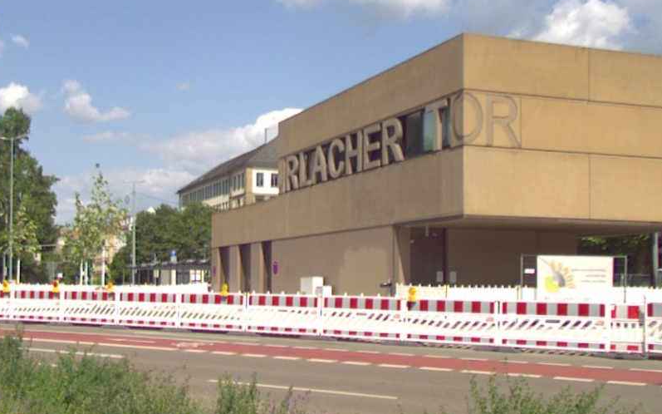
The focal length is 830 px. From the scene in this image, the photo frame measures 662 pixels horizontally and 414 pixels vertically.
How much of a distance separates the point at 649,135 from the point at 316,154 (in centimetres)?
1104

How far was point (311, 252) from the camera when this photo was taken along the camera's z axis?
30701mm

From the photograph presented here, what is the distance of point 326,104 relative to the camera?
1178 inches

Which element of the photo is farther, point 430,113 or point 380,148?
point 380,148

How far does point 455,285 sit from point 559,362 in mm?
10547

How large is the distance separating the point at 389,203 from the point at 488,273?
387 cm

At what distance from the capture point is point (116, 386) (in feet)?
25.8

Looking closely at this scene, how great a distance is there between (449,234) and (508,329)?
3.84 meters

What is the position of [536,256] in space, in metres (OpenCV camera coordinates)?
(6.46, 1.58, 27.54)

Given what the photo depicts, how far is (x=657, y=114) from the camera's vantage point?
989 inches

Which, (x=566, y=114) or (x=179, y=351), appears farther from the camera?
(x=566, y=114)

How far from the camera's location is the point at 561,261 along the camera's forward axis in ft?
79.9

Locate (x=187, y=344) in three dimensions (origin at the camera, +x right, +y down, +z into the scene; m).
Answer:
(-3.08, 2.88, 17.49)

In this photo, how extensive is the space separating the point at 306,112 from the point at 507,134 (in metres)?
10.3

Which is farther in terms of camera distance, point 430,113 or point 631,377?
point 430,113

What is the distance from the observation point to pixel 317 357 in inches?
597

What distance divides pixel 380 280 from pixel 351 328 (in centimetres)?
323

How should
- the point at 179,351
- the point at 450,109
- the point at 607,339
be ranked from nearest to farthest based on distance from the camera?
the point at 179,351, the point at 607,339, the point at 450,109

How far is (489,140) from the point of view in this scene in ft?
74.3

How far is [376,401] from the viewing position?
1033 cm

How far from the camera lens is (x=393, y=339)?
19.0 metres

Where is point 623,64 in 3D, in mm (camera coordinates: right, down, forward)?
(8060, -3824, 24858)

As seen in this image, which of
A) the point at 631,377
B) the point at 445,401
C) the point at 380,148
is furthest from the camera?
the point at 380,148
